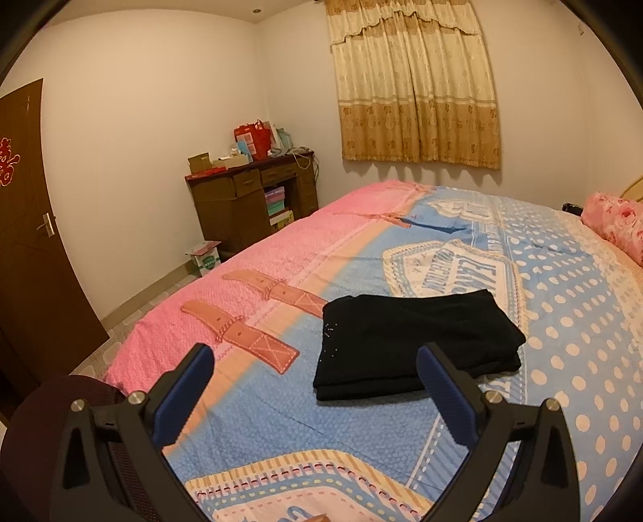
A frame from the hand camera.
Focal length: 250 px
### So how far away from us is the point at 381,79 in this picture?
Around 1.57 meters.

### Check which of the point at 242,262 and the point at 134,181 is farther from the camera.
The more distant is the point at 134,181.

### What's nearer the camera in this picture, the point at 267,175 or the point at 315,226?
I'd say the point at 315,226.

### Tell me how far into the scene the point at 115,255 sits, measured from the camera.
Depth: 1.39 meters.

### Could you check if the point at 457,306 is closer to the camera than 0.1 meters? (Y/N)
N

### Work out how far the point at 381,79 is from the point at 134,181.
It's about 2.18 meters.

